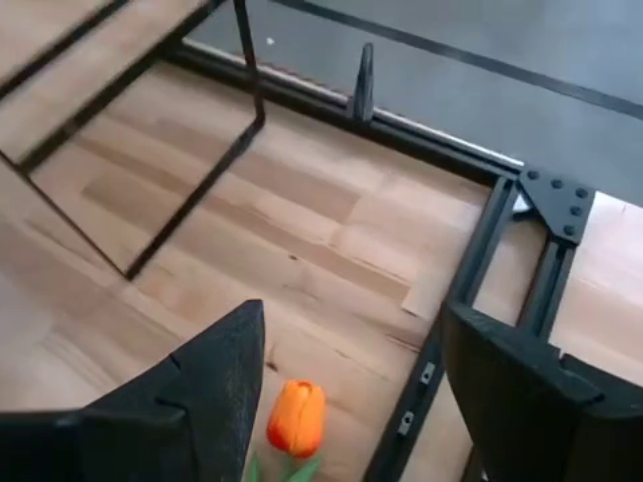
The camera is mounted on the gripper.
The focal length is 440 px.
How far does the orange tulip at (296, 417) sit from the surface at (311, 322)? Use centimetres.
About 7.9 centimetres
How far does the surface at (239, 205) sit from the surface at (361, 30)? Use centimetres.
About 169.8 centimetres
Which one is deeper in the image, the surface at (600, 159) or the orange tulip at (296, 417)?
The surface at (600, 159)
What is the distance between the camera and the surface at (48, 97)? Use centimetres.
About 23.8 centimetres
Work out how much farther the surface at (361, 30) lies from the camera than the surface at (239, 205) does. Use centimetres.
About 144.3 centimetres
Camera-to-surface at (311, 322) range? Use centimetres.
About 32.9 centimetres
